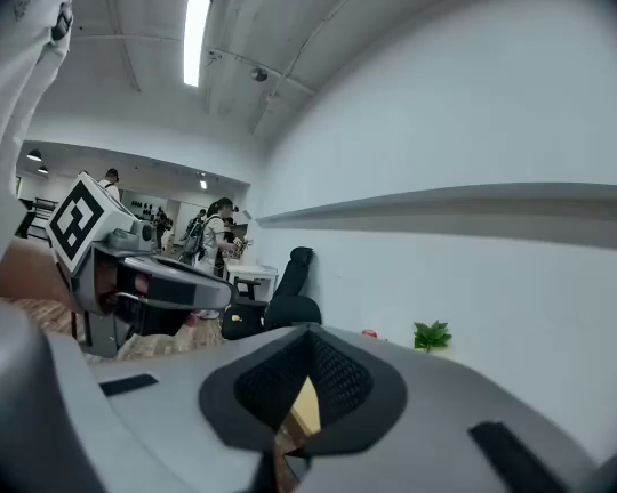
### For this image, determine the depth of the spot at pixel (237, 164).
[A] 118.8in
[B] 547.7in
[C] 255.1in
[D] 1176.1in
A

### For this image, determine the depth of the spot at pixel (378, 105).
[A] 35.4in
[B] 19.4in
A

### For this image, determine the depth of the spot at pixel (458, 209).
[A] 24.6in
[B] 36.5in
A

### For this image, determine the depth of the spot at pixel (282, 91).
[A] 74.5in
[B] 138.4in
A

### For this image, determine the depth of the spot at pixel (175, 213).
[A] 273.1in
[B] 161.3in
B

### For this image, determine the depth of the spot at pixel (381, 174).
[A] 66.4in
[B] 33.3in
B

